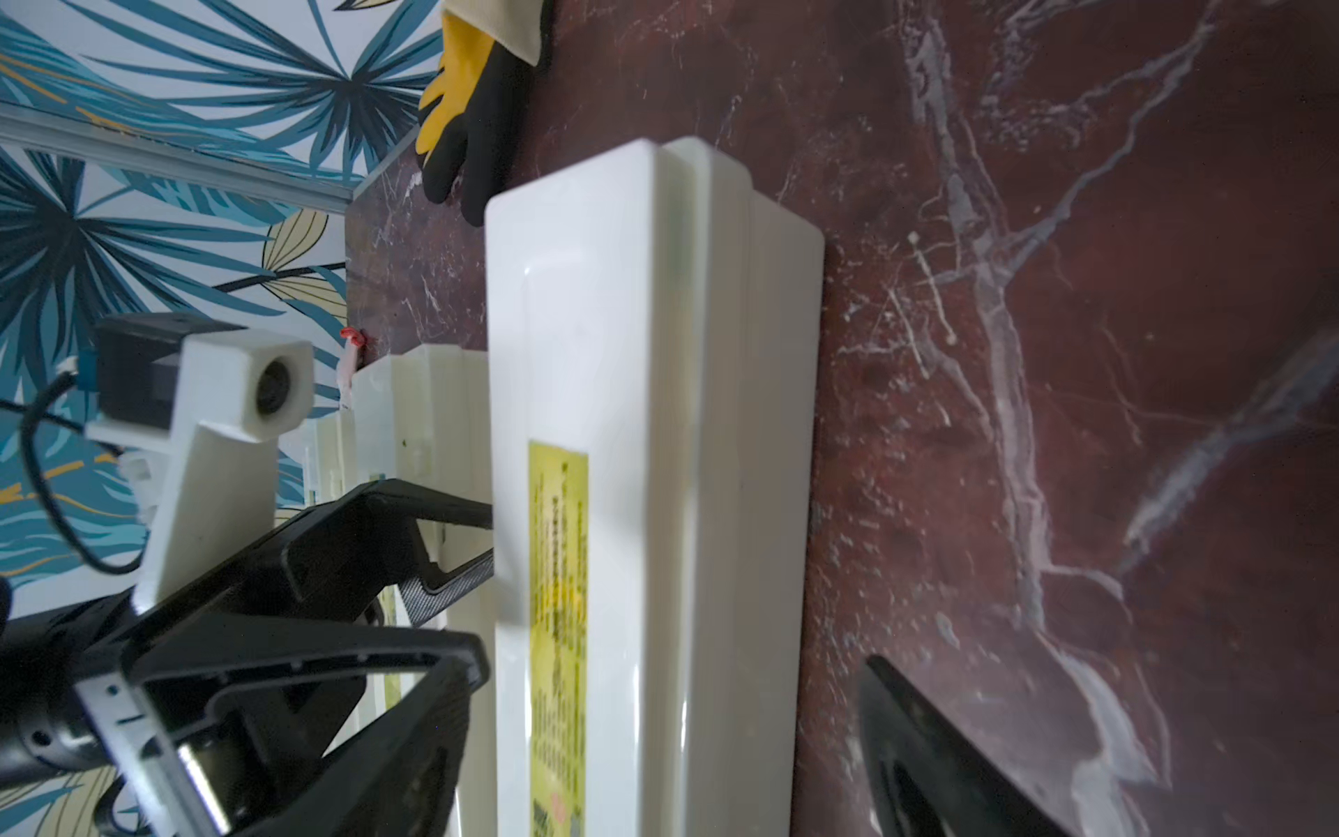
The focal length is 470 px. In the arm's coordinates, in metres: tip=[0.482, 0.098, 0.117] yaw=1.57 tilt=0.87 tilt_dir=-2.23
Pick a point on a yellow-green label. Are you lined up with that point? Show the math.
Yellow-green label: pixel (560, 501)
Going straight down, the gripper lands at: (857, 568)
Offset right in the picture ≈ -0.048 m
Offset up in the picture ≈ 0.028 m
Picture right, in the arm's axes = (cos(yaw), sin(yaw)) = (cos(1.57), sin(1.57)) = (0.001, 1.000)
Picture up, in the arm's axes = (-sin(yaw), cos(yaw)) = (-1.000, 0.001)
Move = offset right × picture right + offset up × picture up = -0.048 × (0.001, 1.000) + 0.028 × (-1.000, 0.001) = (-0.028, -0.048) m
New position = tip + move = (0.482, 0.098) + (-0.028, -0.048) = (0.454, 0.050) m
Length of the move = √((-0.028)² + (-0.048)²) = 0.056 m
Lined up (within 0.02 m)? 0.056 ≥ 0.02, so no
